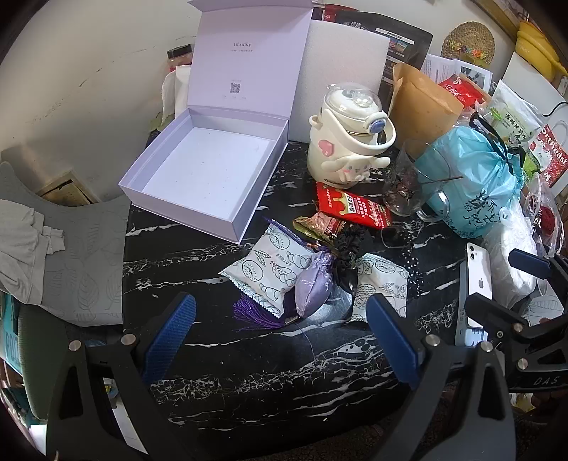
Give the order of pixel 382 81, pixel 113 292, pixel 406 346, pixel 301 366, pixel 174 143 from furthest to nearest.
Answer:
pixel 113 292
pixel 174 143
pixel 382 81
pixel 301 366
pixel 406 346

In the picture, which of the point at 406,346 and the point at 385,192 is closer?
the point at 406,346

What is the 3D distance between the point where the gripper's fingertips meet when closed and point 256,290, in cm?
14.8

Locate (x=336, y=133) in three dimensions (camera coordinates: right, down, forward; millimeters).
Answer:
(72, -127, 262)

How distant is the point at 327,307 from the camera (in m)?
0.285

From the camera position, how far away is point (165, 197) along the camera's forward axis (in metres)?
0.361

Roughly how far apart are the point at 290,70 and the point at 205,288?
38.3 centimetres

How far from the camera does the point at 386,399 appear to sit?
22.0 centimetres

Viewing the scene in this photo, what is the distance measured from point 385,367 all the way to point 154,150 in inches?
21.79

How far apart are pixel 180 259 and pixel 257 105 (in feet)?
1.025

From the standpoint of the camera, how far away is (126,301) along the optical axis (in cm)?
27.3

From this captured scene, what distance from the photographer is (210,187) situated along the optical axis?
14.67 inches

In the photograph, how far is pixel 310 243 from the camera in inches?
12.16

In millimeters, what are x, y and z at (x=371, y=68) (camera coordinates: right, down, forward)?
(157, -284, 284)

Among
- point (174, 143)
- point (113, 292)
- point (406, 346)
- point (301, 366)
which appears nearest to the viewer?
point (406, 346)

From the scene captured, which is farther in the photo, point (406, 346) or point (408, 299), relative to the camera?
point (408, 299)

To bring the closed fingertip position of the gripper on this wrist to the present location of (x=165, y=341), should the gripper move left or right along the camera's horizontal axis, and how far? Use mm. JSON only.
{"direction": "left", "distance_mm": 47}

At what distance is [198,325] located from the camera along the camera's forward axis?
26.9cm

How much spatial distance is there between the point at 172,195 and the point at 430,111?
1.646 feet

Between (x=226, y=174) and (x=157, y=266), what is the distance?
0.204 meters

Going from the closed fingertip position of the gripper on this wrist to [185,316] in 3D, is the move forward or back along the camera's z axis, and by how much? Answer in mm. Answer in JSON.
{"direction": "back", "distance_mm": 37}

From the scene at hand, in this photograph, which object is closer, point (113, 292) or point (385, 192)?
point (385, 192)

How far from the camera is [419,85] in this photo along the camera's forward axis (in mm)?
263

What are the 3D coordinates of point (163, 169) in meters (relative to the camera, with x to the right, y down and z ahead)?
(-0.245, -0.125, 0.393)

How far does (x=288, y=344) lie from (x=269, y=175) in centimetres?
26.9

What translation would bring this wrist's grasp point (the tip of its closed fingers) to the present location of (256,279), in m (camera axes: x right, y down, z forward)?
(-0.032, 0.028, 0.141)

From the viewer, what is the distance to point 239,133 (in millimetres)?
437
